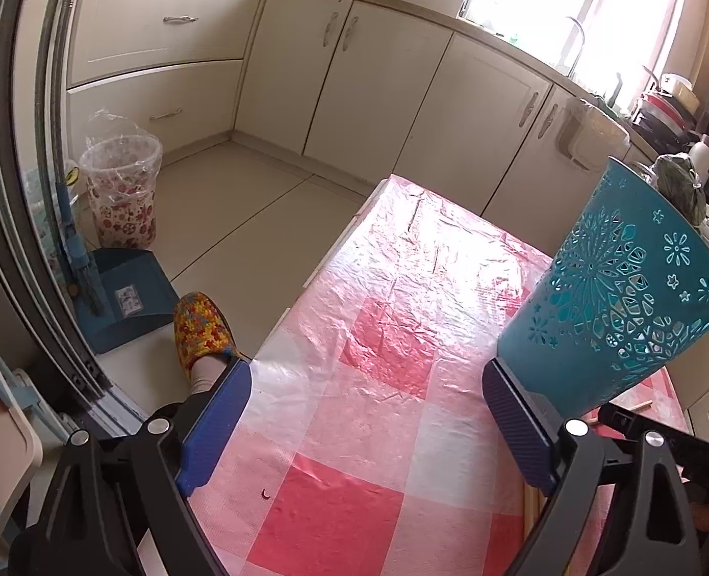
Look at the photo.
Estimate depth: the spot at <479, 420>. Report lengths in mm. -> 169 mm.
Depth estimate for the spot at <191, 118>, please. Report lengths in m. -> 0.935 m.
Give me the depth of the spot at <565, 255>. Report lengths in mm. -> 165 mm.
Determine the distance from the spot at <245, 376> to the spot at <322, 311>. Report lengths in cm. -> 8.5 cm.
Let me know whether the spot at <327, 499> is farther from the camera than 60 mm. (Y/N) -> Y.
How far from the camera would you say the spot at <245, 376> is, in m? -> 0.106 m.
